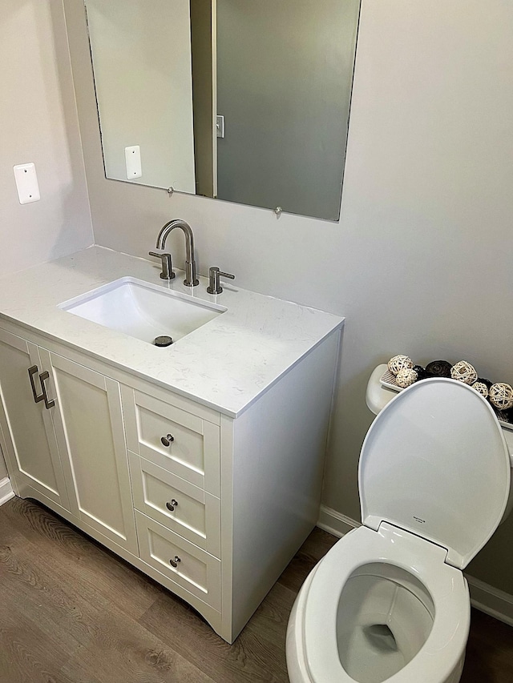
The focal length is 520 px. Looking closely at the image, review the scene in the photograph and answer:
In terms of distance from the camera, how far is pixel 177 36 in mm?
1505

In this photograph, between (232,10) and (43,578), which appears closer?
(232,10)

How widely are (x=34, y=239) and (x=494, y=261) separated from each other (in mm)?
1415

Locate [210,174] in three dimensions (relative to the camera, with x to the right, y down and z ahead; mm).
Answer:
(-140, -507, 1576)

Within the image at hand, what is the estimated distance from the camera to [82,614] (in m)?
1.57

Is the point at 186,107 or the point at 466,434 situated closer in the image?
the point at 466,434

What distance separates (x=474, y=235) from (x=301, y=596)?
0.92 m

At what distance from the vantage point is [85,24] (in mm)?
1588

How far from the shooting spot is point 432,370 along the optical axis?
4.34ft

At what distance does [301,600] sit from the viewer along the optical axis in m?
1.15

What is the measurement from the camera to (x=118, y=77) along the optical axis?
64.9 inches

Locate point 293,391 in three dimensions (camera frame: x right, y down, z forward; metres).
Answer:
(0.10, 0.13, 1.36)

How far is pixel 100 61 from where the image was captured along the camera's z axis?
64.5 inches

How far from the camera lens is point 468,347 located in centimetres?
134

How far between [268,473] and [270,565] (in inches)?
15.7

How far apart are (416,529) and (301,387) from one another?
1.48 feet

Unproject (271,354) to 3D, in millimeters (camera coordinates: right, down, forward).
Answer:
(37, 32, 1315)

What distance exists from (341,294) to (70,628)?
1.26m

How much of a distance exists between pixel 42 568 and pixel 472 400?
145cm

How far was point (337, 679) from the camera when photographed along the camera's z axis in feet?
3.24

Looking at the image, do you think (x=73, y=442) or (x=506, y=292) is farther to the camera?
(x=73, y=442)
